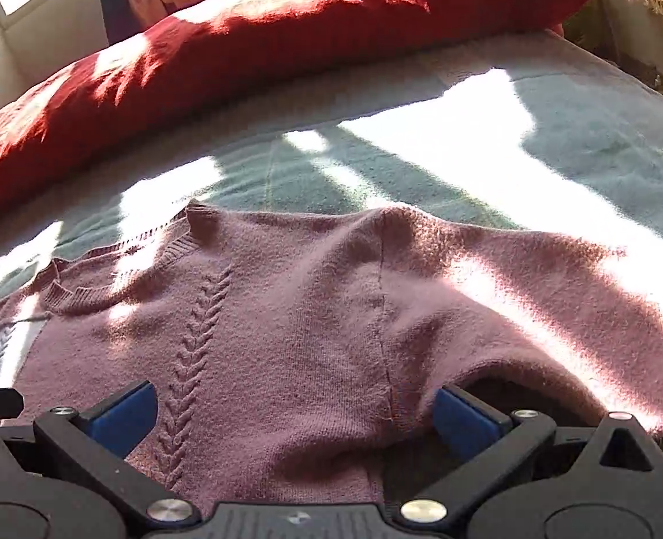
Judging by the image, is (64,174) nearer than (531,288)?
No

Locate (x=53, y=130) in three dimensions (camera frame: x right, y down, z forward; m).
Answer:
(-0.443, -0.232, 0.566)

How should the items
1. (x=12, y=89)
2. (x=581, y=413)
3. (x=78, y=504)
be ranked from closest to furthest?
1. (x=78, y=504)
2. (x=581, y=413)
3. (x=12, y=89)

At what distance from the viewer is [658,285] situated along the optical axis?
198mm

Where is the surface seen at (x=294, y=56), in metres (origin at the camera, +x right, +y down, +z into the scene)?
(-0.046, -0.295, 0.546)

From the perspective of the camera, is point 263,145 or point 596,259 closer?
point 596,259

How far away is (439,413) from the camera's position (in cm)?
12.8

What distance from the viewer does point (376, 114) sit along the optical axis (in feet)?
1.445

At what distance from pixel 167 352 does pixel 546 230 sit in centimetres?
25.6

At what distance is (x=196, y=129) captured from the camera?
1.813 feet

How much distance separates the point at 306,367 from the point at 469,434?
0.390 feet

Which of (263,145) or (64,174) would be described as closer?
(263,145)

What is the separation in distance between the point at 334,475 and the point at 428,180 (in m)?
0.238

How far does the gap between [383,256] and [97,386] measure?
0.201 meters

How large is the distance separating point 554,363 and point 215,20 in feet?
2.068

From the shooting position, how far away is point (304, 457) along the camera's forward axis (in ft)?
0.570

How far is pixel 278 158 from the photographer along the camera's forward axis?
0.417 meters

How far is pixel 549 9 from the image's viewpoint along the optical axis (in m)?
0.529

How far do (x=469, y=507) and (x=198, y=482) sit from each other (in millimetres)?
164

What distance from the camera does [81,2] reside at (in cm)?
174.3

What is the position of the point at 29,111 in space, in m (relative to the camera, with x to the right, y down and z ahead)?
(-0.594, -0.328, 0.666)

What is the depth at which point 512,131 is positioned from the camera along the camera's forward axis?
0.357 metres

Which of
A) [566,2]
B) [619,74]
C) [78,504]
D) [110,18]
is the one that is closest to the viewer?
[78,504]
